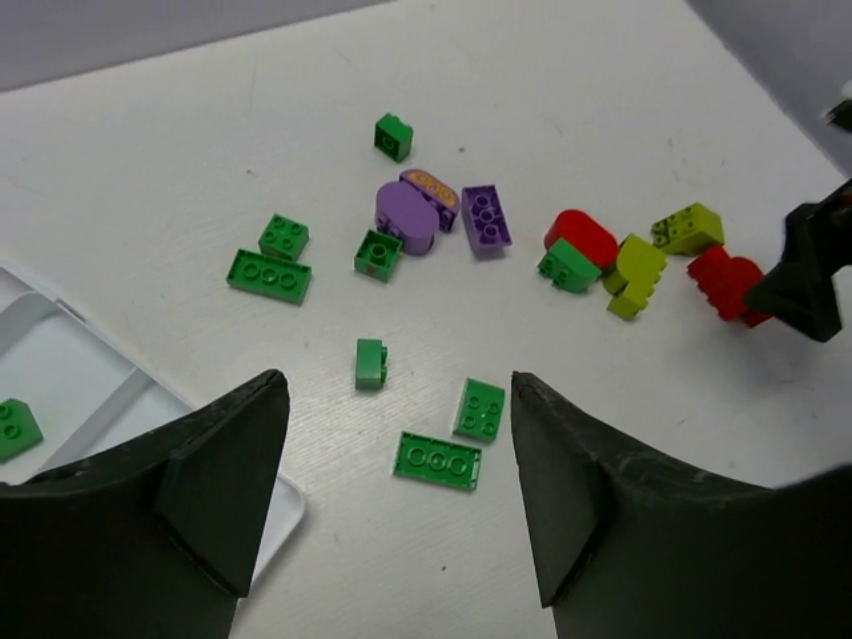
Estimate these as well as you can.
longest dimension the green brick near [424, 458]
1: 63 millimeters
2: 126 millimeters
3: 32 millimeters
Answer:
1
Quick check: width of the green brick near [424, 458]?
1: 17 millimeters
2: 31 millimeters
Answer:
2
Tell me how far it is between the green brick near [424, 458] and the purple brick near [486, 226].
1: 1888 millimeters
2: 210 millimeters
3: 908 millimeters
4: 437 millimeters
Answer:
2
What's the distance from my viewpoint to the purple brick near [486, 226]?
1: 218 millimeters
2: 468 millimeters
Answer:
2
